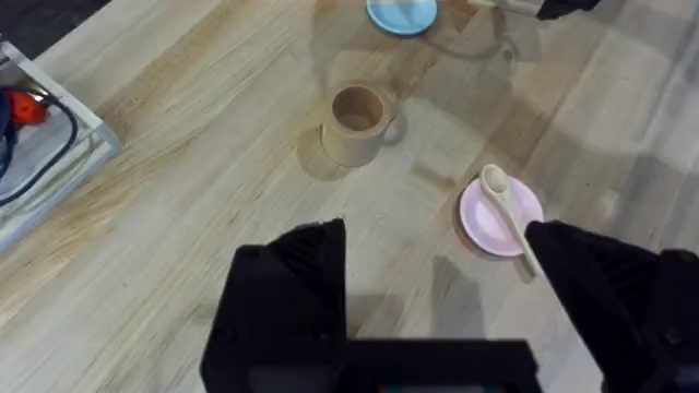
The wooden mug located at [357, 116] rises 5.8 cm from the tabletop.
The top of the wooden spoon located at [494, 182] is 1.8 cm above the tabletop.
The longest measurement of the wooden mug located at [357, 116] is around 7.4 cm.
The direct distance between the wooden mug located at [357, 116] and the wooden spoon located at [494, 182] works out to 14.3 cm.
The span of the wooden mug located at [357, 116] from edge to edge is 5.0 cm.
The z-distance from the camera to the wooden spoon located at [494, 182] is 37.5 cm.
